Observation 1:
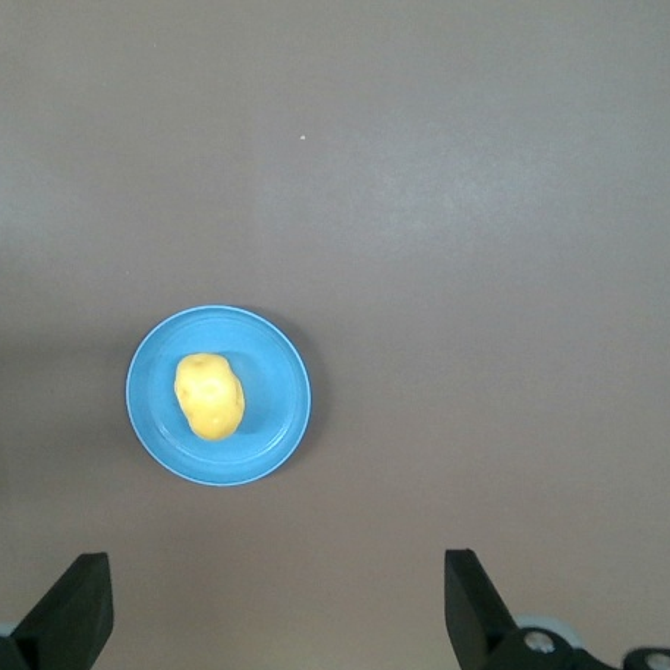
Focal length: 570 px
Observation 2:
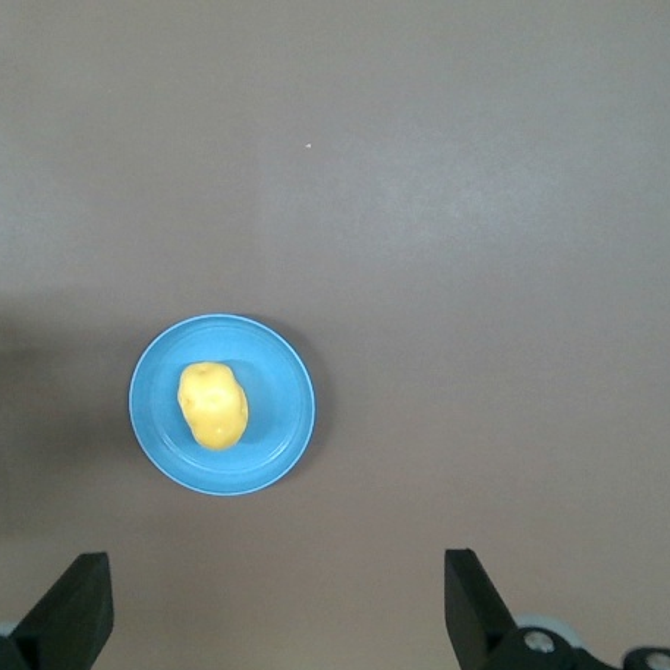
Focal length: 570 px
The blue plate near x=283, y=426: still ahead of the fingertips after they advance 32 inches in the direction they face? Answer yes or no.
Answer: no
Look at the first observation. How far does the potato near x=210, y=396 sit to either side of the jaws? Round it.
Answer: It's 4 inches left.
